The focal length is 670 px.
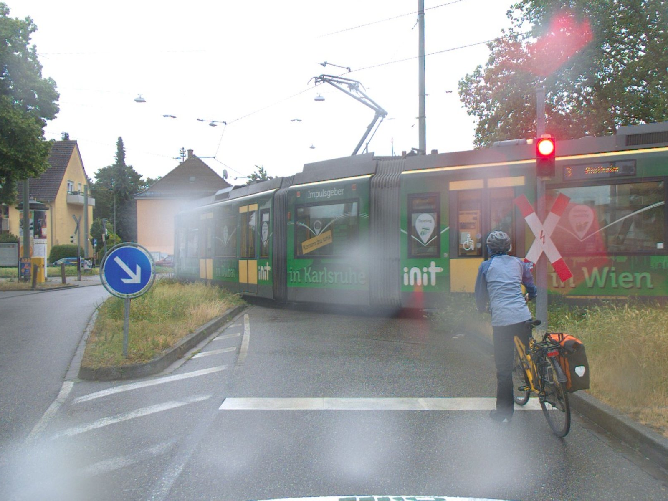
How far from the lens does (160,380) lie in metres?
8.19

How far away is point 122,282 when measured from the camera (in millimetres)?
8676

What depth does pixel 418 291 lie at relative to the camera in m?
13.8

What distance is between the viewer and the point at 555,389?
5607 mm

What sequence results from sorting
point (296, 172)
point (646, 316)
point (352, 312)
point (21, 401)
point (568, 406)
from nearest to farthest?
point (568, 406)
point (21, 401)
point (646, 316)
point (352, 312)
point (296, 172)

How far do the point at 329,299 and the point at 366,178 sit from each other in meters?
2.82

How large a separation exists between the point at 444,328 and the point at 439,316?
23 centimetres

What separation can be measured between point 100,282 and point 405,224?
6990 mm

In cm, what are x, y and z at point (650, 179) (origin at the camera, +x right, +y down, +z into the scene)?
(536, -115, 1126)

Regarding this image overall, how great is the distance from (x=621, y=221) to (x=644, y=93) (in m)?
29.0

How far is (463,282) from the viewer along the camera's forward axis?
1318 cm

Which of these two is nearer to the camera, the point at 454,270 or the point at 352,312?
the point at 454,270

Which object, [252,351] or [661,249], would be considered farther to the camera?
[661,249]

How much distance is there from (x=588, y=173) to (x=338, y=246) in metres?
5.73

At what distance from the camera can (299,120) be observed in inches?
949

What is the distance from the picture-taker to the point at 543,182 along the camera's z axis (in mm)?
12330

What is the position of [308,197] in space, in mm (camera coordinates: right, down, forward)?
(-606, -1217, 16144)

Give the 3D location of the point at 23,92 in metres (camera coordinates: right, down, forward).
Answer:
(-14.13, -6.85, 31.10)

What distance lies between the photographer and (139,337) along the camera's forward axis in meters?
10.5

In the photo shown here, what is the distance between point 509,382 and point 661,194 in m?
6.77

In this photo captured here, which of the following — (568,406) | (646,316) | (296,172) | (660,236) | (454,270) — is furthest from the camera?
(296,172)

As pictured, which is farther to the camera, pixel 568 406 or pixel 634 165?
pixel 634 165

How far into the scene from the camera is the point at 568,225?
1204cm
